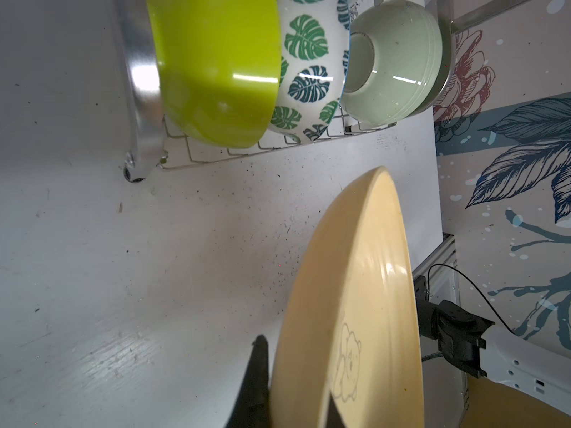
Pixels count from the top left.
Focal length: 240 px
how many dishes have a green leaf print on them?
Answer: just one
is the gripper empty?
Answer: no, it isn't
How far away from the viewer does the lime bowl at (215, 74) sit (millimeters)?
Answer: 121 millimetres
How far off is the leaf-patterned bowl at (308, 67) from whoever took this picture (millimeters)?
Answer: 149 millimetres
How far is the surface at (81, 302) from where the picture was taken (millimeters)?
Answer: 194 millimetres
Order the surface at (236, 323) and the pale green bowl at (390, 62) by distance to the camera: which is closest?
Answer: the pale green bowl at (390, 62)
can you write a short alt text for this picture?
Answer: a gripper holds a cream plate over a pale surface, near a rack of colorful dishes and a wall with a floral design.
